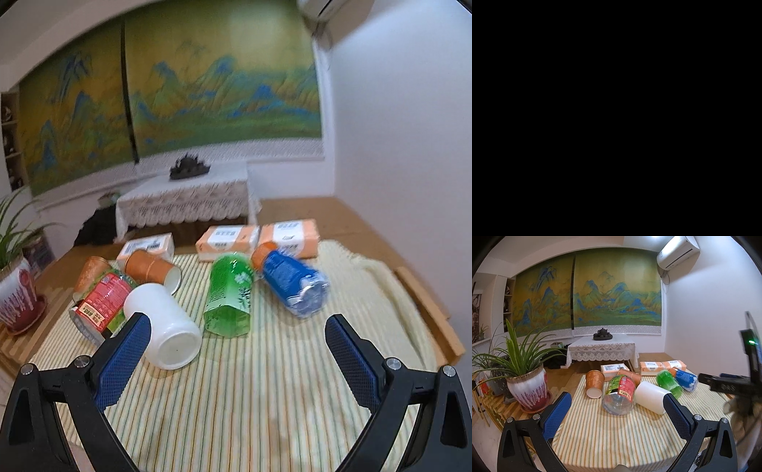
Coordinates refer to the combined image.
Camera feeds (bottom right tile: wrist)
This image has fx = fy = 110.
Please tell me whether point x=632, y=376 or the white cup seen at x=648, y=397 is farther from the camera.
Point x=632, y=376
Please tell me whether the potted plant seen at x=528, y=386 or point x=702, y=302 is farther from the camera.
Point x=702, y=302
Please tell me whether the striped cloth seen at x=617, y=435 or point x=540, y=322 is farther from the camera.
Point x=540, y=322
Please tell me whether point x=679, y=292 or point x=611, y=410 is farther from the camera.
Point x=679, y=292
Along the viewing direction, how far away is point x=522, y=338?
1.617 m
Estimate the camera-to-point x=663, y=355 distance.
1.831 m
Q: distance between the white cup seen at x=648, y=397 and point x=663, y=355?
1.716 m
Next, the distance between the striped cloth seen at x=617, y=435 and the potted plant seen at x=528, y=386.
0.278 m
